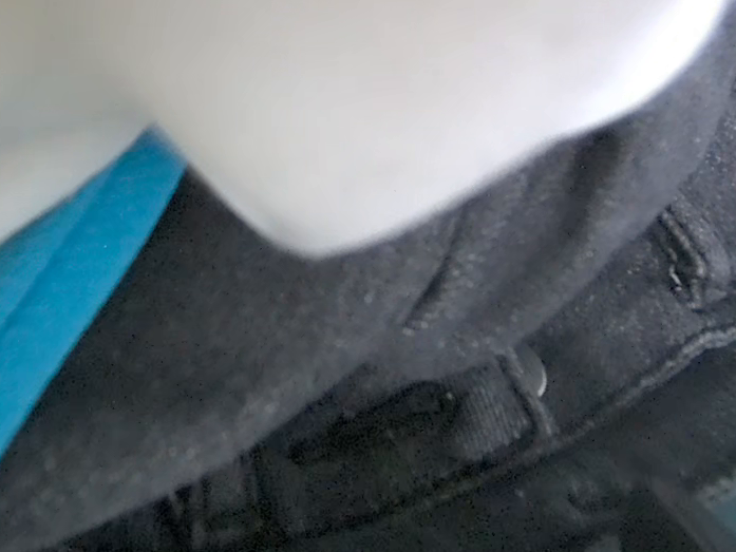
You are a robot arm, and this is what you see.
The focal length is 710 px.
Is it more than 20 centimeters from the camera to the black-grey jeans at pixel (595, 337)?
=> No
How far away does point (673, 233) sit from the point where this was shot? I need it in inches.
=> About 6.4 inches
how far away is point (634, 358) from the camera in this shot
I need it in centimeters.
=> About 15.9 centimeters
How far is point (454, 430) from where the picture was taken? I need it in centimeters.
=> About 14.3 centimeters
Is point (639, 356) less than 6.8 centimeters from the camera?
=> No
